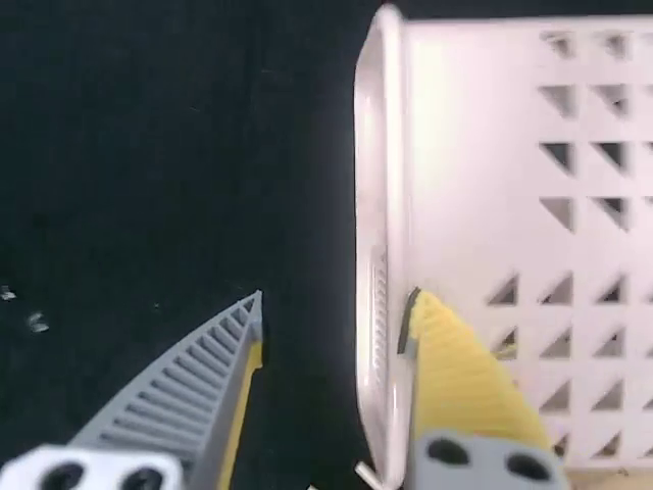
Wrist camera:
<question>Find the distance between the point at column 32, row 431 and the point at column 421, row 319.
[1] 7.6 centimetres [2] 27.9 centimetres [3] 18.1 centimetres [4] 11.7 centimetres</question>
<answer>[3]</answer>
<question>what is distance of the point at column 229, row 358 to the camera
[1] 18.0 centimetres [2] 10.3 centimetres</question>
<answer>[2]</answer>
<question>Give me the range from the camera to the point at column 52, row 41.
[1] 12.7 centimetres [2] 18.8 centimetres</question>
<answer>[2]</answer>
